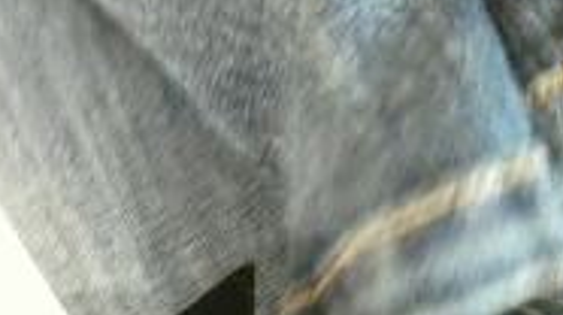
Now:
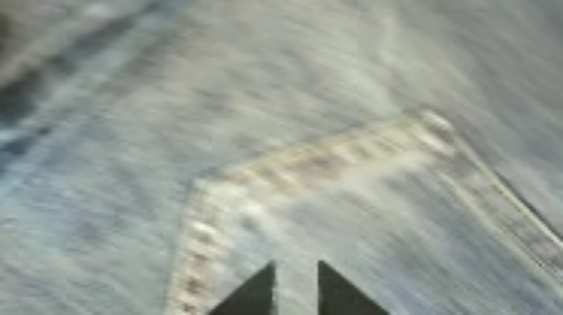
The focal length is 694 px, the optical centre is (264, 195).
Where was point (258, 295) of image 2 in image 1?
on the gripper
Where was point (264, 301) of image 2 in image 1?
on the gripper
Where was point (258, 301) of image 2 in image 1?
on the gripper
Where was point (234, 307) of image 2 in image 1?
on the gripper
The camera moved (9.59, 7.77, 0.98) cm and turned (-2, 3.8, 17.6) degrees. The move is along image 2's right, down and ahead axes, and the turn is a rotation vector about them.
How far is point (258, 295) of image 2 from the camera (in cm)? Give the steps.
Match in image 1: it moves with the camera, so can't triangulate
Depth ≈ 14.3 cm
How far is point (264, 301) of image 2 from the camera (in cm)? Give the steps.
Match in image 1: it moves with the camera, so can't triangulate
Depth ≈ 14.0 cm
